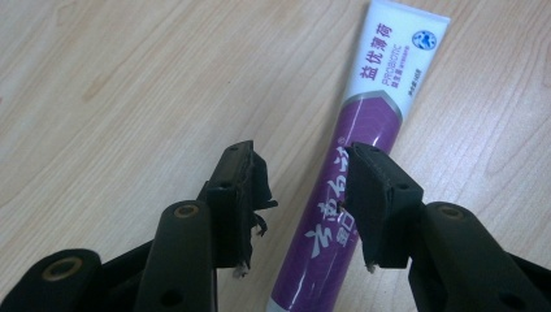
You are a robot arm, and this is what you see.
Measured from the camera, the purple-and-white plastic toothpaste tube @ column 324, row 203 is 0.130 metres away.
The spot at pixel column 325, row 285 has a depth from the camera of 0.124 metres.
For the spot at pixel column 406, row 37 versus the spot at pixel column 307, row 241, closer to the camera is the spot at pixel column 307, row 241.
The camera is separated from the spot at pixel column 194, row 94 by 0.176 metres.
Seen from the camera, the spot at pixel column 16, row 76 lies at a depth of 0.193 metres.
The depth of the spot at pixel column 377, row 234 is 0.075 metres.
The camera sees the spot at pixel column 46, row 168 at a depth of 0.179 metres.
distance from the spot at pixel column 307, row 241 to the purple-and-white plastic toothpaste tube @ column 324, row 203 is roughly 0.019 metres
